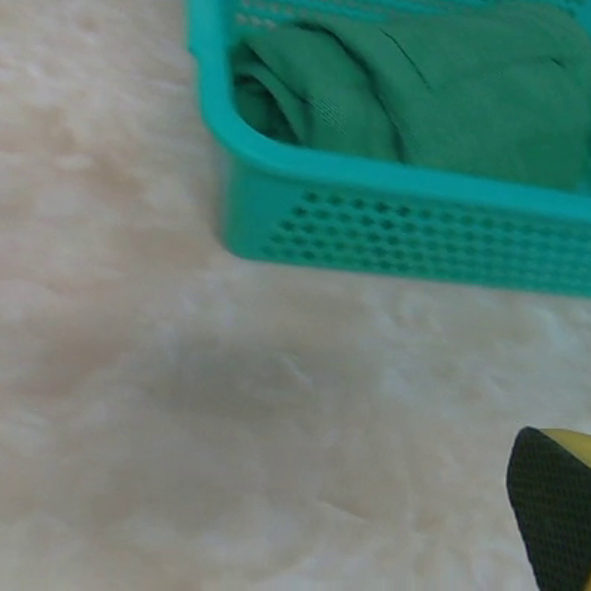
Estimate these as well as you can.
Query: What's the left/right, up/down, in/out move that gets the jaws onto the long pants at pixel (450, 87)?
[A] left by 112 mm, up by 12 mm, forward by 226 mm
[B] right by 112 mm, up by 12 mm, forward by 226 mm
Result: [B] right by 112 mm, up by 12 mm, forward by 226 mm
